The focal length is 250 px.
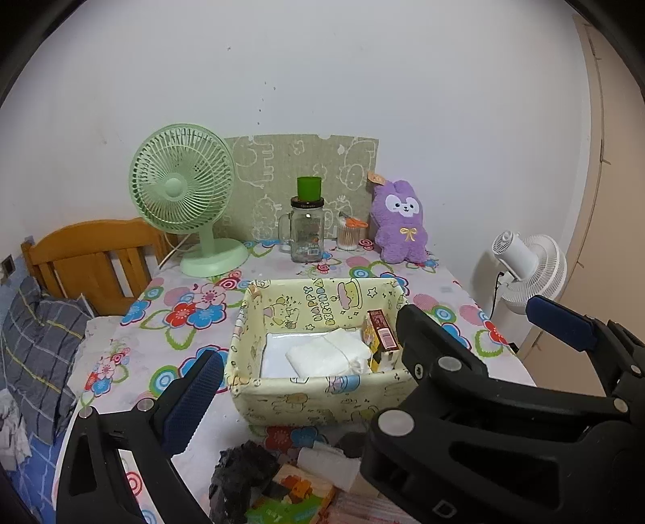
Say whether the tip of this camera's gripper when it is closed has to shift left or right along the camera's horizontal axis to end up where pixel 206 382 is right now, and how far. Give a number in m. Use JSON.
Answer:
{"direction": "left", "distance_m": 0.050}

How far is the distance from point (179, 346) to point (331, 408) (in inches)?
9.99

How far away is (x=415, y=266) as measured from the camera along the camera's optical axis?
56.2 cm

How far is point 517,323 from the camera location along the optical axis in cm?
102.1

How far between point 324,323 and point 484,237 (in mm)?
713

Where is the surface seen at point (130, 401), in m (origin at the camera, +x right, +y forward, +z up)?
(-0.260, 0.226, -0.160)

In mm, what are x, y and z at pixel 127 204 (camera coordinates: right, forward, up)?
(-578, 528, 225)

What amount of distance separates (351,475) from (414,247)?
49.4 cm

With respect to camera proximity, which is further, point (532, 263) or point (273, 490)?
point (532, 263)

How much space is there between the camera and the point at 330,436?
0.756 ft

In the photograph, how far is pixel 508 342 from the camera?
1.110m

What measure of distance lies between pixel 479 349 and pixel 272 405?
0.327 meters

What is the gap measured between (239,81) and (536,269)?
97.6 centimetres

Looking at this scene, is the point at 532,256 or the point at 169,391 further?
the point at 532,256

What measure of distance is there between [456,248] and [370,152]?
427 millimetres

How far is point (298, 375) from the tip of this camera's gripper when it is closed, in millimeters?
174

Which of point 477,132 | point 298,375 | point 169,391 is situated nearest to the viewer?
point 169,391

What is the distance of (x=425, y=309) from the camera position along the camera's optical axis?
424 millimetres

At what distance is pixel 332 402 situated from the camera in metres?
0.206

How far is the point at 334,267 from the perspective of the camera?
544 millimetres

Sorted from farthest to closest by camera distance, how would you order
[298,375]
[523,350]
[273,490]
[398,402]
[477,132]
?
[523,350] > [477,132] > [298,375] > [398,402] > [273,490]

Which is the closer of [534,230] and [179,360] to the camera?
[179,360]

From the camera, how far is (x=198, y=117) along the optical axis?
456 millimetres

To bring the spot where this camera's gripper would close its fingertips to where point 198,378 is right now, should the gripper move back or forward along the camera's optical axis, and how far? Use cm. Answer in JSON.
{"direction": "back", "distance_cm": 4.5}

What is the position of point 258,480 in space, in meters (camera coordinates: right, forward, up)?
(-0.060, 0.164, -0.178)

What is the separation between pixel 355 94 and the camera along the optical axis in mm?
476

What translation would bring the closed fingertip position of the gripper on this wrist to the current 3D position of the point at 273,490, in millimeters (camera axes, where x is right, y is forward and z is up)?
(-46, 27, -150)
